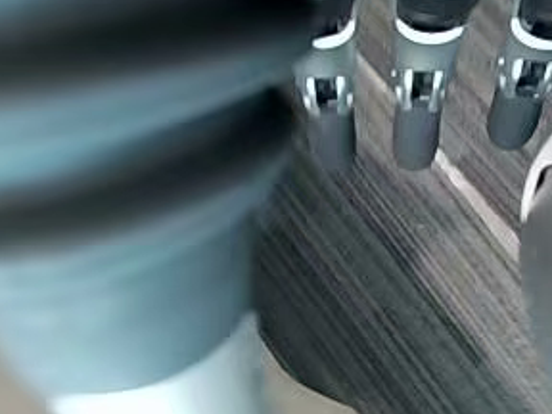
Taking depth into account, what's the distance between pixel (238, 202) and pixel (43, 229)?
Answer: 1.0 inches.
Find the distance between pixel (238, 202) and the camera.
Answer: 3.2 inches.
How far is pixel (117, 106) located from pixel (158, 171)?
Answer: 0.5 inches.
